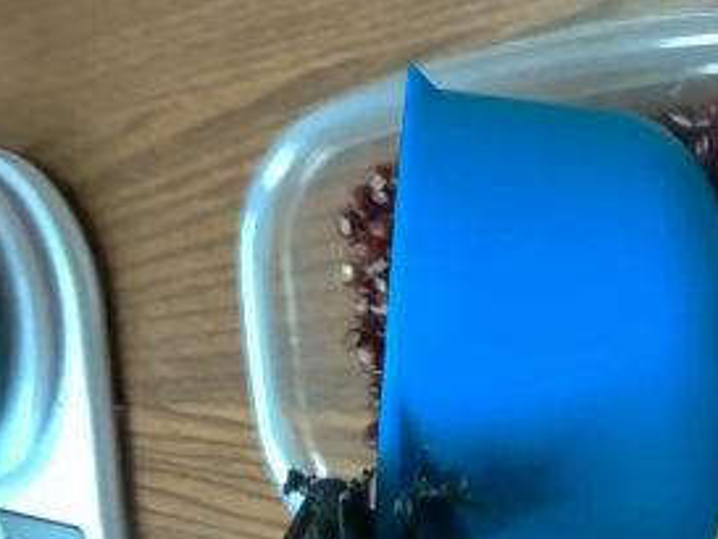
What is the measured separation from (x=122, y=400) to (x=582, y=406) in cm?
29.8

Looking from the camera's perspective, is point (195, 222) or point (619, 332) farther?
point (195, 222)

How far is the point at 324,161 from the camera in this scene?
211 millimetres

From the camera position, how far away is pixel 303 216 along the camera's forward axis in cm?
22.1

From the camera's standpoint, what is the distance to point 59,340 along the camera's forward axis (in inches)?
13.85

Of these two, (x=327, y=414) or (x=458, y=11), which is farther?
(x=458, y=11)

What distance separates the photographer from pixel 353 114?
195mm

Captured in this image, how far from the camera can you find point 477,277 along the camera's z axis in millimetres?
105

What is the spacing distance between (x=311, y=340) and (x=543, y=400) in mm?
127

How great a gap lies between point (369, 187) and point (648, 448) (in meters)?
0.13

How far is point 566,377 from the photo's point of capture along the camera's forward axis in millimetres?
105

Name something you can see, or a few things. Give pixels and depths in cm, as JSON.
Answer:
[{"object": "small blue plastic scoop", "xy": [566, 351], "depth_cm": 10.6}]

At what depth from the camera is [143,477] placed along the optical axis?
36.8 centimetres

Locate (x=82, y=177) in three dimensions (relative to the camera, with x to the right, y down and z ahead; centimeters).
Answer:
(-11.9, -4.0, 37.3)

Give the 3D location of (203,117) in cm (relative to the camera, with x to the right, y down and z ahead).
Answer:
(-5.9, -5.9, 32.6)

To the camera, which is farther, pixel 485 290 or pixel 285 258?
pixel 285 258

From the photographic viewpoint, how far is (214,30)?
319mm

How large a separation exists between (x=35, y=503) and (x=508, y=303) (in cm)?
33.0
